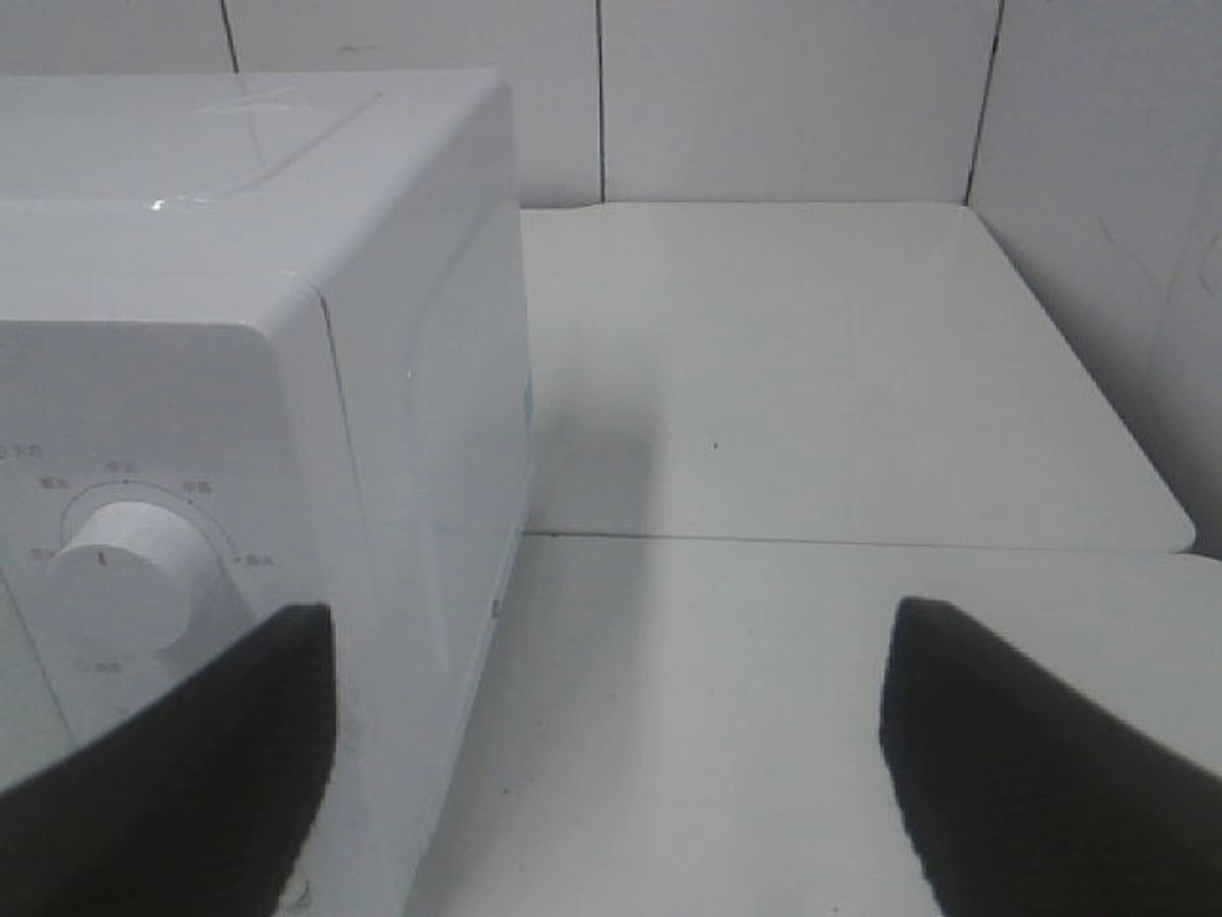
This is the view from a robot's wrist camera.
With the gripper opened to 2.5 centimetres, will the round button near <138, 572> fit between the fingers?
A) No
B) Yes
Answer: A)
